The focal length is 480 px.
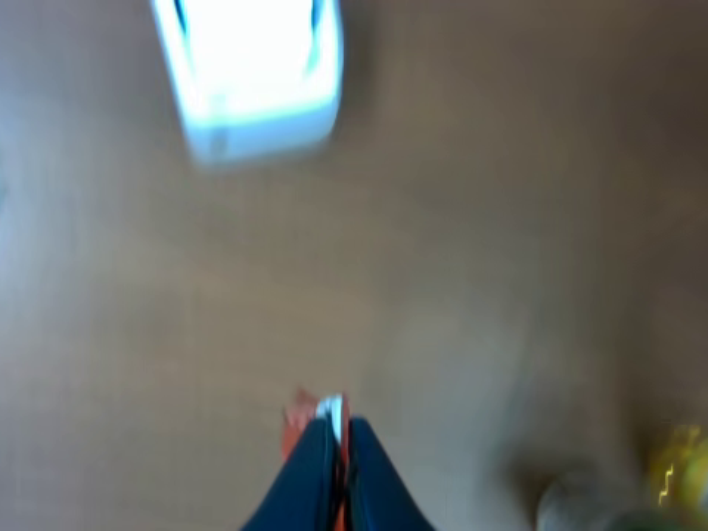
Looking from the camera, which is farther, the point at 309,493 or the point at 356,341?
the point at 356,341

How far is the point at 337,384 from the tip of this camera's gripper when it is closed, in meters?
0.229

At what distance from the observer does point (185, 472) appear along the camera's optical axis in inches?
11.57

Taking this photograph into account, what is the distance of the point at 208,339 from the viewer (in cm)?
30.1

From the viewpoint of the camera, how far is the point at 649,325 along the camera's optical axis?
383 mm

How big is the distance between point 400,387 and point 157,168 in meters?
0.216

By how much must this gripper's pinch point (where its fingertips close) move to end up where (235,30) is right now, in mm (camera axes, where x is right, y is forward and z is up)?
(-58, 147, 155)

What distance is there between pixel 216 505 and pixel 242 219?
0.182 meters

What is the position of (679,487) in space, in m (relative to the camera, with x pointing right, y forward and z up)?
(0.241, 0.360, -0.165)

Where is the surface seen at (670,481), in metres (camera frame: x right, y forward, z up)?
(0.240, 0.368, -0.164)

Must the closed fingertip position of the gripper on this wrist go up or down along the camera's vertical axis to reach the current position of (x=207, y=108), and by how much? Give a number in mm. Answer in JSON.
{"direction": "up", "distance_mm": 117}

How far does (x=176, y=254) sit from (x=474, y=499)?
0.870 feet

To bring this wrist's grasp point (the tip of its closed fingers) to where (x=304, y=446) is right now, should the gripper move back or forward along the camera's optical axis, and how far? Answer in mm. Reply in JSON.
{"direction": "back", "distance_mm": 17}

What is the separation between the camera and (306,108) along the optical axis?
10.52 inches

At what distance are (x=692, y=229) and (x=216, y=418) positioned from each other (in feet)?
1.305

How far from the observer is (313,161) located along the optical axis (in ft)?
1.060

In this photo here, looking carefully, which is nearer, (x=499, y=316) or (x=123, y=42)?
(x=123, y=42)

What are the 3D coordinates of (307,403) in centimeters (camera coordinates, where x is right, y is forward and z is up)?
(-3.1, 31.4, -9.1)

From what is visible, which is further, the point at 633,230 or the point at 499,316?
the point at 633,230

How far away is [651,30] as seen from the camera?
397 millimetres

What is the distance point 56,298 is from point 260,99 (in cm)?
17.0

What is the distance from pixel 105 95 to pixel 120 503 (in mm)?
252

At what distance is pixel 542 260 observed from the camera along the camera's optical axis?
0.362 meters

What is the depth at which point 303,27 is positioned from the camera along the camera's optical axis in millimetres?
251

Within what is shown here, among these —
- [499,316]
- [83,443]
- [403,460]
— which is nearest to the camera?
[83,443]

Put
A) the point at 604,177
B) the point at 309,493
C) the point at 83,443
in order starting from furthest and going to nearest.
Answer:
the point at 604,177, the point at 83,443, the point at 309,493

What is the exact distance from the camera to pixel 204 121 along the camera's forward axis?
25.2 cm
